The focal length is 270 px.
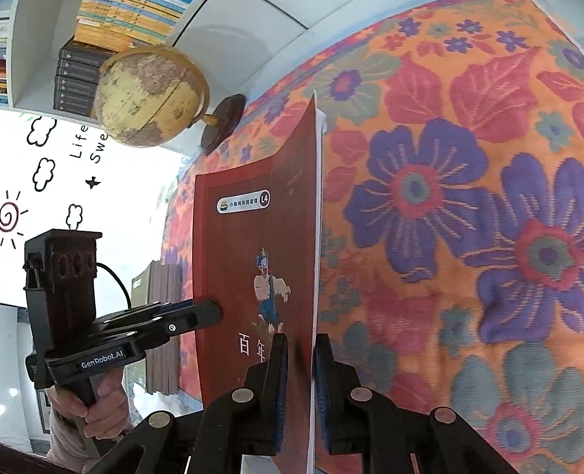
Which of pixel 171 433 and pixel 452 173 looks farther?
pixel 452 173

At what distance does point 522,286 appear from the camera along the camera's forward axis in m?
0.097

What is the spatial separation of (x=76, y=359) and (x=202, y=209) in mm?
153

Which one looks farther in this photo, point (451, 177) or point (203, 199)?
point (203, 199)

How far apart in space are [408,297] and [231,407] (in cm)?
12.1

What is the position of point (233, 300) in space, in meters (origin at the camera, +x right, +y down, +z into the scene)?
(-0.044, 0.047, 0.194)

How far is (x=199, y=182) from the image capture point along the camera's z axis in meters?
0.223

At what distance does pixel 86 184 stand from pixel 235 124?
5.233 ft

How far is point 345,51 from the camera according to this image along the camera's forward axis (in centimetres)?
26.0

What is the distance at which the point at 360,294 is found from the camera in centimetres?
17.6

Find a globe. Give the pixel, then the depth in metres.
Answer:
(152, 95), 0.317 metres

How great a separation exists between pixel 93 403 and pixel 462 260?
0.300 m

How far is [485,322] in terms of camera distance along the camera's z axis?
4.28 inches

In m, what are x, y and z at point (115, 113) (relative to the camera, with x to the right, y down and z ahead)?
(-0.257, -0.193, 0.308)

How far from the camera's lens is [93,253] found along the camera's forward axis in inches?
8.04

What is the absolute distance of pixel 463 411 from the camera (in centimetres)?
10.1

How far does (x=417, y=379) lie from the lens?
0.129m

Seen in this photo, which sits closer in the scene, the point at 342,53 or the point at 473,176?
the point at 473,176
